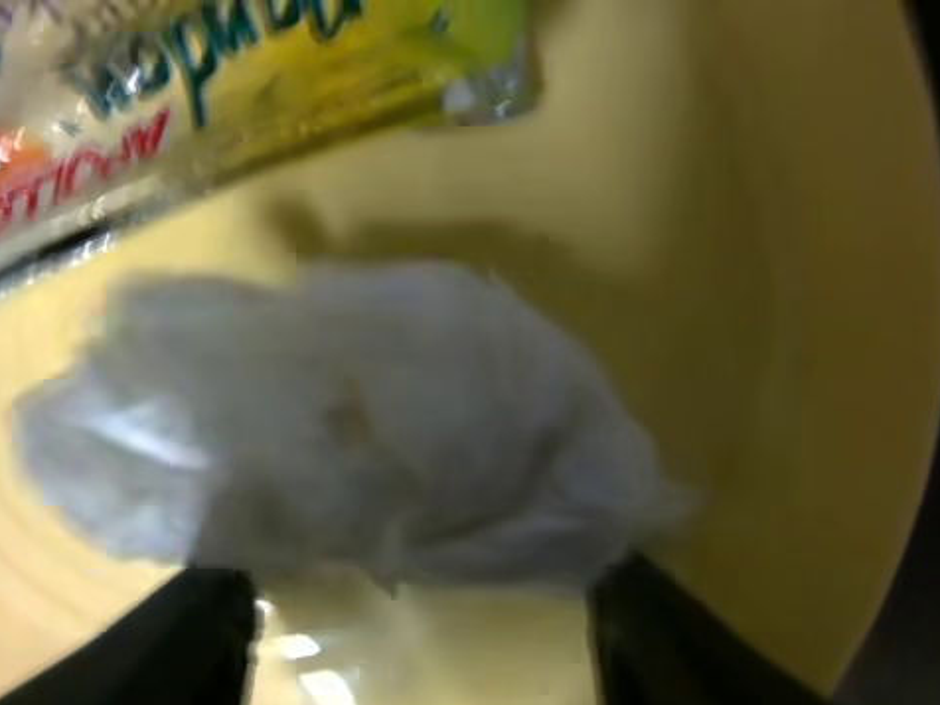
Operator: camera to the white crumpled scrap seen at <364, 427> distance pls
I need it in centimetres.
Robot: 8.5 centimetres
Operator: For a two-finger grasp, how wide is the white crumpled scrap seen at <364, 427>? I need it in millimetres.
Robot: 41 millimetres
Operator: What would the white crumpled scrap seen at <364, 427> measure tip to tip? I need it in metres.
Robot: 0.092 metres
